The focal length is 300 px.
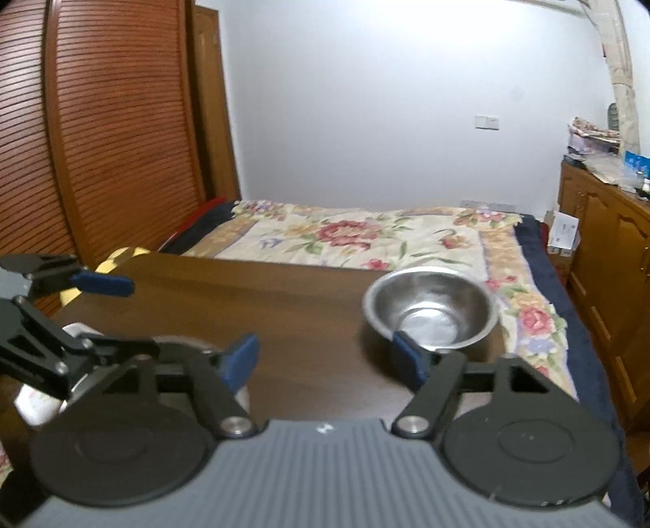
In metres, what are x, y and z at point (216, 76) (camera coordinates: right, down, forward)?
(-0.854, -1.454, 1.837)

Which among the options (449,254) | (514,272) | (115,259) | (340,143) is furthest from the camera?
(340,143)

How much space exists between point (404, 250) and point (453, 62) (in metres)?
1.426

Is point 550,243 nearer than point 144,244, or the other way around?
point 144,244

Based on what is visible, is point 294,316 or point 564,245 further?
point 564,245

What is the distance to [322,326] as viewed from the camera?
31.6cm

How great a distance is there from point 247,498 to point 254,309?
1.046 feet

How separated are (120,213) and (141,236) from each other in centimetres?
13.9

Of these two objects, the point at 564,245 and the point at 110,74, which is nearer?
the point at 110,74

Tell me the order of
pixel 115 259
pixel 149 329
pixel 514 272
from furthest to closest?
pixel 514 272, pixel 115 259, pixel 149 329

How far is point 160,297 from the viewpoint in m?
0.393

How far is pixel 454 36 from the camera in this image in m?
1.362

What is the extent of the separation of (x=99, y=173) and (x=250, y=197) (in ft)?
5.498

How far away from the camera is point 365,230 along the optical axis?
1206 millimetres

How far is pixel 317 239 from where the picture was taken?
116.4 cm

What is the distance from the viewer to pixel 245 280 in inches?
16.24

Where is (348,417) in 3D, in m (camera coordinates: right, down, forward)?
(0.015, 0.116, 0.214)

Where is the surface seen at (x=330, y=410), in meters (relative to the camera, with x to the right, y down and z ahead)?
(0.001, 0.113, 0.221)

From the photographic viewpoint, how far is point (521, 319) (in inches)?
24.97

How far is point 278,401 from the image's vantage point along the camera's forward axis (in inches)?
9.14

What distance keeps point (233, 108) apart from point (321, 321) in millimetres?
2358

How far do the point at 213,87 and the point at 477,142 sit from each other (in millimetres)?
1916

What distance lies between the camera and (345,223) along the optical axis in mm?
1310
